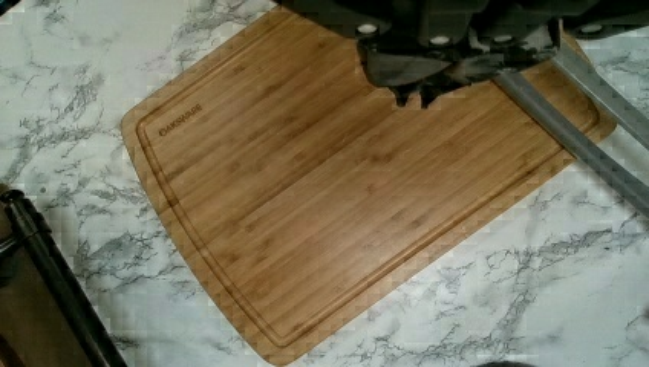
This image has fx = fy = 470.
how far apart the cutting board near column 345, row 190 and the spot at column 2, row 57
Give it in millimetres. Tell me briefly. About 407 mm.
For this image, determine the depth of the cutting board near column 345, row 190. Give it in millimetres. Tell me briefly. It's roughly 448 mm from the lens.
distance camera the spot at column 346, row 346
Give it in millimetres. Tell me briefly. About 450 mm from the camera.
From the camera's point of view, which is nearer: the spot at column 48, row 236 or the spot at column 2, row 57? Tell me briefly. It looks like the spot at column 48, row 236 is nearer.
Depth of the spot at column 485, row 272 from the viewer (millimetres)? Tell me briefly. Approximately 447 mm.
